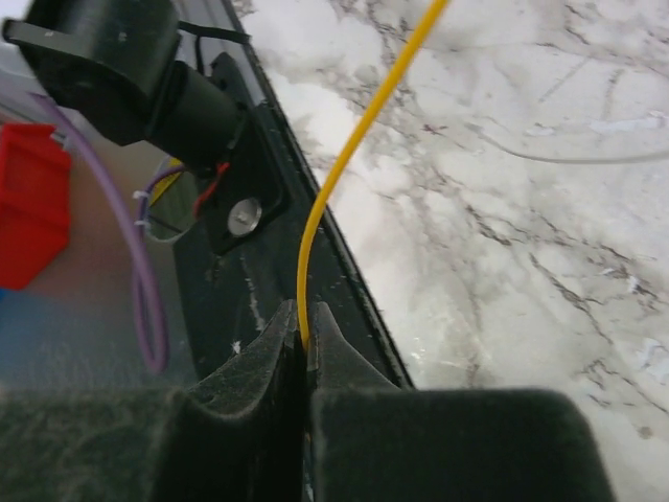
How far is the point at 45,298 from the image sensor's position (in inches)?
18.34

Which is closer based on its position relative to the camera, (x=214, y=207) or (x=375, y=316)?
(x=375, y=316)

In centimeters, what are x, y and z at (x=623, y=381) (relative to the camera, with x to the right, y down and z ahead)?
(10.6, 4.8, 16.8)

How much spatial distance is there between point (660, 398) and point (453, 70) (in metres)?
0.191

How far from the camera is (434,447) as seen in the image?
31 millimetres

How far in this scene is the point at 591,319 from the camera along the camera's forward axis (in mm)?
180

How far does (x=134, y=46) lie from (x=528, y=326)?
0.829 ft

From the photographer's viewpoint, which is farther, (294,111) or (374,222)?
(294,111)

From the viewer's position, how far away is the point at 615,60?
0.209 meters

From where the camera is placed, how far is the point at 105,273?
1.339 ft

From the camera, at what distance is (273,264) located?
29.0 cm

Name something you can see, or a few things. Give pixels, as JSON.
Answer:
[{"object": "thin yellow cable", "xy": [351, 145]}]

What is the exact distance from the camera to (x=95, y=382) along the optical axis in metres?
0.361

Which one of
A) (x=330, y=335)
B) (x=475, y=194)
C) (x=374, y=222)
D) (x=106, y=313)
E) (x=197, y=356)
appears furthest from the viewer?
(x=106, y=313)

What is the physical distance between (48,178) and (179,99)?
0.976 ft

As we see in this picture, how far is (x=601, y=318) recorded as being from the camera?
7.01 inches

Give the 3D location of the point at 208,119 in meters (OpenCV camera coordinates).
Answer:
(-0.089, -0.093, 0.320)

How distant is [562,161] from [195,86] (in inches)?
9.23
